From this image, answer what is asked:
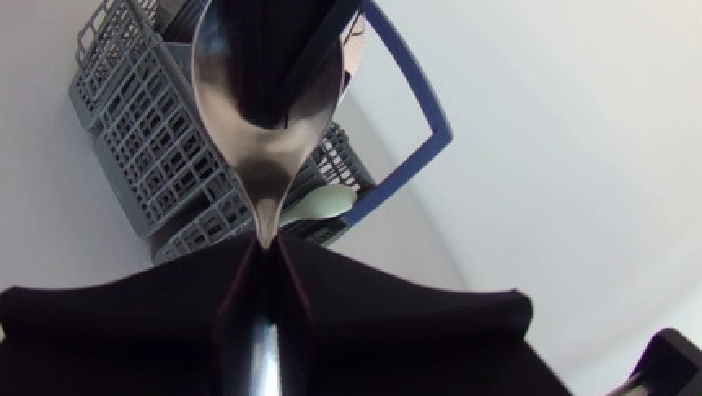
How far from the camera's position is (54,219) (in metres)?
0.187

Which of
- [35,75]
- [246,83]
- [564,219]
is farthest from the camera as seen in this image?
[564,219]

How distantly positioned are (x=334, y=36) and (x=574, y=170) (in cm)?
72.6

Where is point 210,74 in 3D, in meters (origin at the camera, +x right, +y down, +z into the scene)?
(-0.037, -0.033, 0.090)

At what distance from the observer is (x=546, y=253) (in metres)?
0.696

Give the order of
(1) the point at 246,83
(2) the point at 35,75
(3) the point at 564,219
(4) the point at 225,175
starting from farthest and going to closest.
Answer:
(3) the point at 564,219
(2) the point at 35,75
(4) the point at 225,175
(1) the point at 246,83

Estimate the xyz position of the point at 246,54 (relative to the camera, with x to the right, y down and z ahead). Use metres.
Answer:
(-0.026, -0.036, 0.086)

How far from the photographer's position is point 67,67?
0.240 m

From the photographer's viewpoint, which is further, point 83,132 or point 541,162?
point 541,162

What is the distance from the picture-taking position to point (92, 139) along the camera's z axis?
239 millimetres

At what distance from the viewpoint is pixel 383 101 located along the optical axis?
779mm

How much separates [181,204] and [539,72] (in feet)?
2.285

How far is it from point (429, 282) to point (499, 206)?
0.233 meters

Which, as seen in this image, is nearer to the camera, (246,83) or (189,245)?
(246,83)

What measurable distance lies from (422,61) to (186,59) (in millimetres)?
597

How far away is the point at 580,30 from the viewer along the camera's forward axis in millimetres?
585

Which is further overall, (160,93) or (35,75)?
(35,75)

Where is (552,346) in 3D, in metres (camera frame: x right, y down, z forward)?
(0.474, 0.347, 0.709)

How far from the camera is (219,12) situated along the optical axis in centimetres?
8.4

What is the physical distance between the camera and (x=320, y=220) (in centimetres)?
24.5

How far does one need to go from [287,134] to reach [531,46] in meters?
0.715

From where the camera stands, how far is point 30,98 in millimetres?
199

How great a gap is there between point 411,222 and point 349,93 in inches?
12.50
